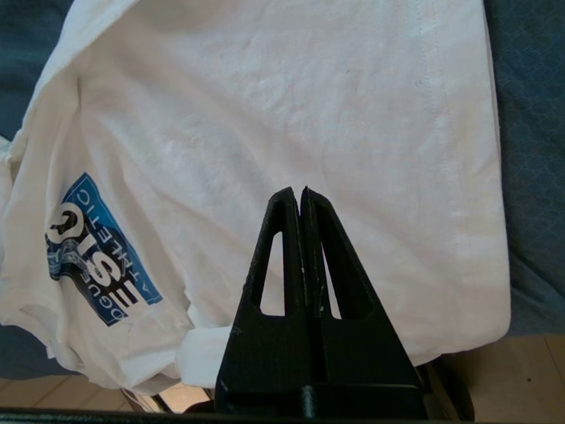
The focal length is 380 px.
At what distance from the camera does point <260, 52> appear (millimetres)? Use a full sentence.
Looking through the camera, point <260, 52> is about 224 mm away.
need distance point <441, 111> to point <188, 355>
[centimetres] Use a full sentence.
The actual distance between point <441, 111> and point <188, 355> is close to 28 cm.
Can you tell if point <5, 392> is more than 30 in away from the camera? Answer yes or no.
yes
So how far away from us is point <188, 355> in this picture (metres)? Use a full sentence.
The depth of point <188, 355> is 0.33 m.
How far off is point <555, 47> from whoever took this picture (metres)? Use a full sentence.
Relative to the camera, point <555, 47> sits at a depth of 0.17 m.
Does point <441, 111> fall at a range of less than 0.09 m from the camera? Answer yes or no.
no
